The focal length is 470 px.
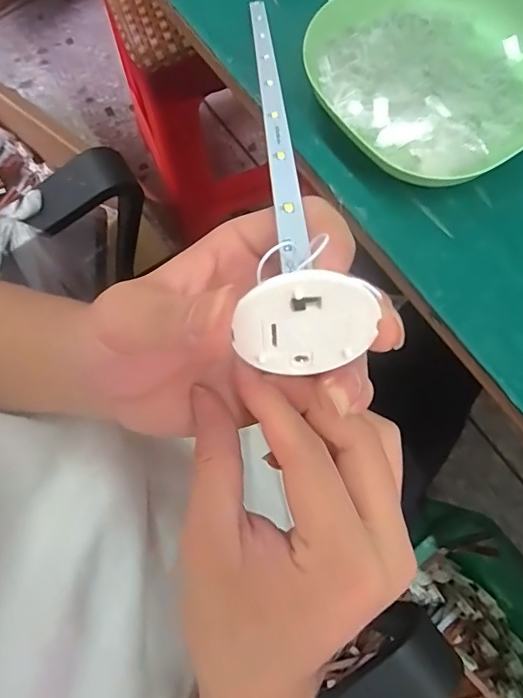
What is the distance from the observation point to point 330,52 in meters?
0.274

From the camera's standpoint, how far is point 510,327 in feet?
0.833

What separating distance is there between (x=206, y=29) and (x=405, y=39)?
0.430ft

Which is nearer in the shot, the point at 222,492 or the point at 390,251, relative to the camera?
the point at 222,492

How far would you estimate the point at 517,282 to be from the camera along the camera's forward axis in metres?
0.259

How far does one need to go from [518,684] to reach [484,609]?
4.61 inches

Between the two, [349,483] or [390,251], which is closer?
[349,483]

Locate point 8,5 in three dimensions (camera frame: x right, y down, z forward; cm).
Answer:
(-70.3, -96.2, 124.9)

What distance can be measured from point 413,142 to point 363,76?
0.054 m

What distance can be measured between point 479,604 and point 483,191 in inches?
32.27

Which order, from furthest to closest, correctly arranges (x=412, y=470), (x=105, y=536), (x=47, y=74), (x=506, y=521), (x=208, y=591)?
1. (x=47, y=74)
2. (x=506, y=521)
3. (x=412, y=470)
4. (x=105, y=536)
5. (x=208, y=591)

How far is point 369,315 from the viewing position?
12.1 cm

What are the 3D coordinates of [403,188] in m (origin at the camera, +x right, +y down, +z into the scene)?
(0.084, -0.095, 0.271)

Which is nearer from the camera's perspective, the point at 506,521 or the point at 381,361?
the point at 381,361

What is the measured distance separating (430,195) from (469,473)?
32.90 inches

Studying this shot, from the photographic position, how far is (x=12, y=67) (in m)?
1.216

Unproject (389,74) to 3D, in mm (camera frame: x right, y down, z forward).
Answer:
(79, -170, 277)

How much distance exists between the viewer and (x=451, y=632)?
0.828 m

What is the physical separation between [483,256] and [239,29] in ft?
0.705

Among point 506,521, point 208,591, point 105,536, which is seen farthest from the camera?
point 506,521

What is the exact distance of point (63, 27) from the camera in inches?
50.21

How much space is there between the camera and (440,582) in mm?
836

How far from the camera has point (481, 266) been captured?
0.262 metres
